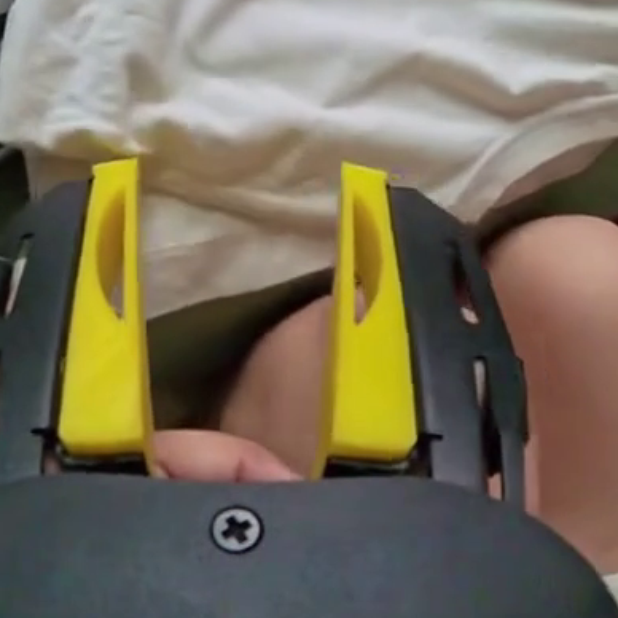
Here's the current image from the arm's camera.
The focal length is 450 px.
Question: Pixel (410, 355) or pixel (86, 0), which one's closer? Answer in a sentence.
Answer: Of pixel (410, 355) and pixel (86, 0), the one nearer the lens is pixel (410, 355).

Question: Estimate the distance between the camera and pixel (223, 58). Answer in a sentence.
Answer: The camera sees pixel (223, 58) at a depth of 18.0 cm.

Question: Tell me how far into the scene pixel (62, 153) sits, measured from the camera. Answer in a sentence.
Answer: The estimated depth of pixel (62, 153) from the camera is 15.1 cm.

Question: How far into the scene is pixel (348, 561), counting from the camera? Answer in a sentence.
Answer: The camera sees pixel (348, 561) at a depth of 5.5 cm.

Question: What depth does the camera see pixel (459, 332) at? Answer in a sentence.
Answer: The camera depth at pixel (459, 332) is 8.6 cm.

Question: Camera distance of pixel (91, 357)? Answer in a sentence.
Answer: The camera sees pixel (91, 357) at a depth of 7.3 cm.

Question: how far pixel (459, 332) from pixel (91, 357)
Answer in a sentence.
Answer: As the crow flies, pixel (459, 332) to pixel (91, 357) is 6.8 cm.

